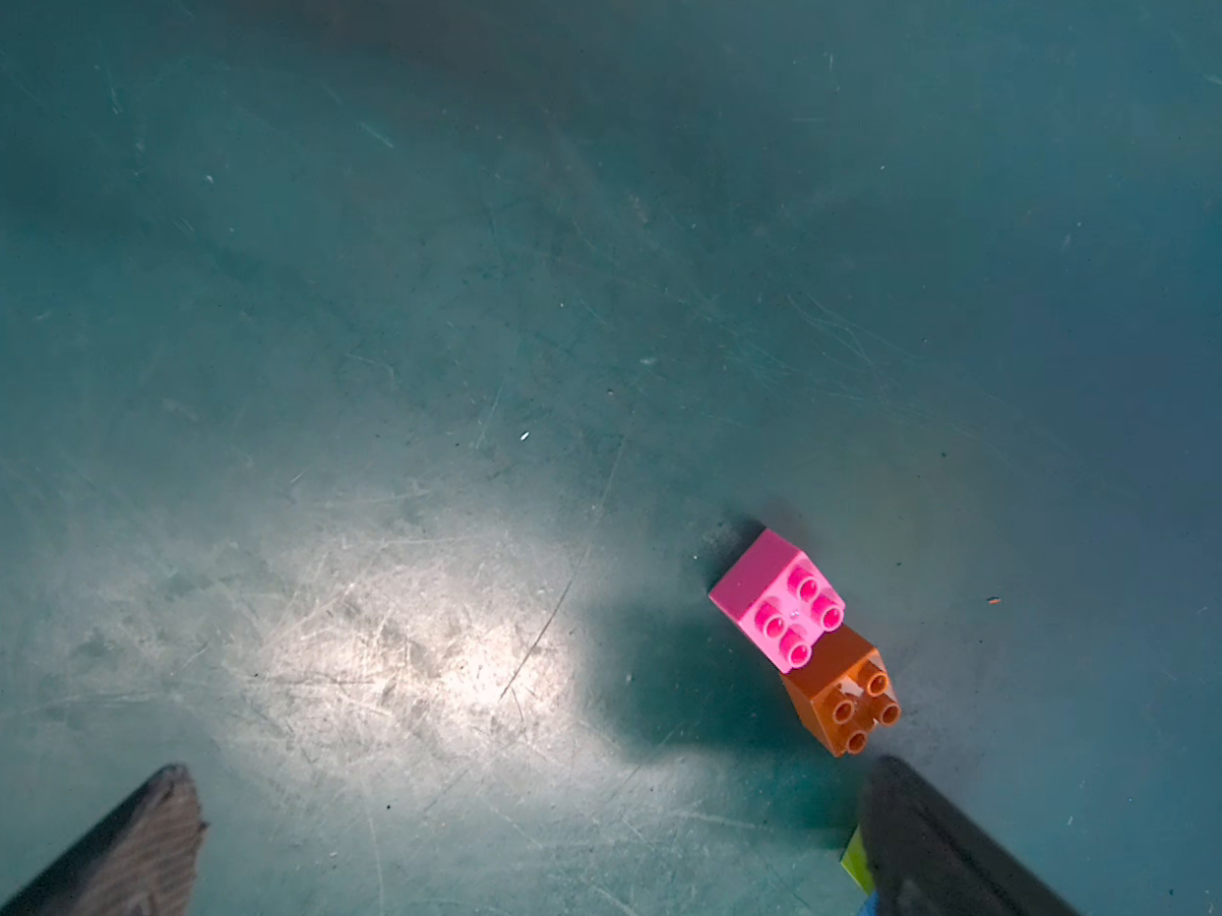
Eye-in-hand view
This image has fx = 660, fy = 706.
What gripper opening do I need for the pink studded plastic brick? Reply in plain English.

The true width of the pink studded plastic brick is 3.7 centimeters.

